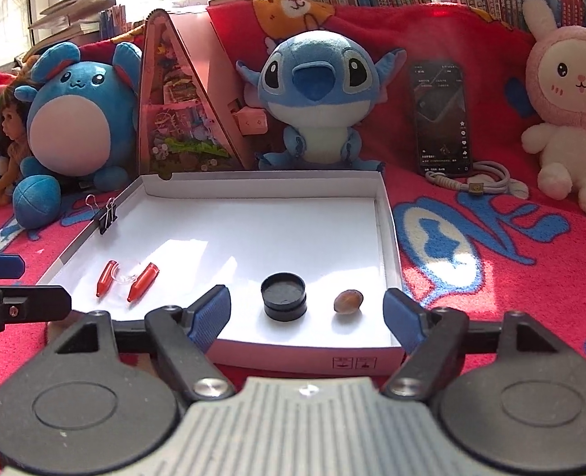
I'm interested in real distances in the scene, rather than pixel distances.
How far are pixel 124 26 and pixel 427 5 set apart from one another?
495 mm

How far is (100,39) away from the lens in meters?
0.455

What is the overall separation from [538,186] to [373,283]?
286 millimetres

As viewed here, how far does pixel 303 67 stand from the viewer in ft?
1.076

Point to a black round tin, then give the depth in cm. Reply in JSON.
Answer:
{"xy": [283, 296], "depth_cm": 25.0}

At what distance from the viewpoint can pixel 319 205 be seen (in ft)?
1.204

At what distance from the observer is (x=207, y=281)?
0.929 ft

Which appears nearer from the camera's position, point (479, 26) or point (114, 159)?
point (479, 26)

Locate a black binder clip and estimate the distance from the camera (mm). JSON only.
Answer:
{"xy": [107, 216], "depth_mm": 329}

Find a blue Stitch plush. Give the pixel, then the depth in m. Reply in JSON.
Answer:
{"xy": [314, 104], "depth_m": 0.352}

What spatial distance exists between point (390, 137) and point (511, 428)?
0.446 meters

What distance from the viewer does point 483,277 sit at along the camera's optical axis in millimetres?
255

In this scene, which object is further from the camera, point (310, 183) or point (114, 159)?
point (114, 159)

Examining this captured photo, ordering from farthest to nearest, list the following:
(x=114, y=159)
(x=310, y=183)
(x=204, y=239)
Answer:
(x=114, y=159) > (x=310, y=183) > (x=204, y=239)

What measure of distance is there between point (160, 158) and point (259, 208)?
0.191 m

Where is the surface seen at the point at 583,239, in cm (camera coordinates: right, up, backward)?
(31.4, -1.0, -26.4)

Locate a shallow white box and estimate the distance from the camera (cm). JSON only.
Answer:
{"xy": [260, 187], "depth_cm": 38.3}

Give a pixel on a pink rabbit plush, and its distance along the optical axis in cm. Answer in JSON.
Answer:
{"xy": [577, 104], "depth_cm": 28.2}

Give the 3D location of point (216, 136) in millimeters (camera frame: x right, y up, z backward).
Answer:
(-99, 128, -408)

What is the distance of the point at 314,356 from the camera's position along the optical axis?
191 millimetres

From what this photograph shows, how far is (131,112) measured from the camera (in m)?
0.429

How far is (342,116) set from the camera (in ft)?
1.208

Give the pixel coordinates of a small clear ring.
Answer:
(127, 277)
